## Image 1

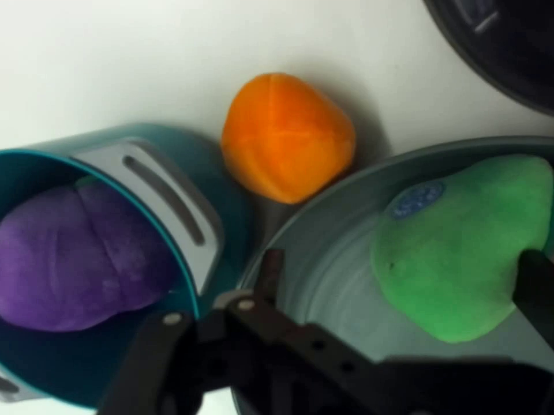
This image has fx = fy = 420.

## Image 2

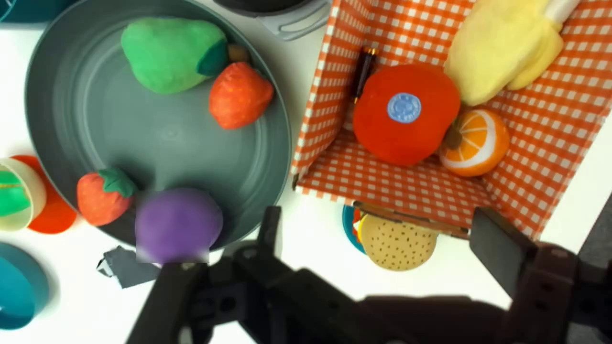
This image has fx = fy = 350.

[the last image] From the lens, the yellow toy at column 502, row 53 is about 250mm away.
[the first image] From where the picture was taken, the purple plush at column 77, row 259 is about 182mm away.
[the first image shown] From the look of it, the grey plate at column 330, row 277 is 218mm from the camera.
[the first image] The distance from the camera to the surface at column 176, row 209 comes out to 144mm.
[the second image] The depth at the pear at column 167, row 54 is 270mm.
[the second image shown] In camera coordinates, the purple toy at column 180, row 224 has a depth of 317mm.
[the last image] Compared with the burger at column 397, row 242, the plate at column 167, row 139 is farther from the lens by 58mm.
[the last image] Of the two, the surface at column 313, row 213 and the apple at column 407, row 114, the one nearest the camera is the apple at column 407, row 114.
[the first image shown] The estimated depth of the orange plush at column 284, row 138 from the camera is 162mm.
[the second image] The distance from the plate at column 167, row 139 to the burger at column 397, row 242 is 244mm.
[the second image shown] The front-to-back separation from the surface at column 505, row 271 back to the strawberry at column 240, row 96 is 148mm.
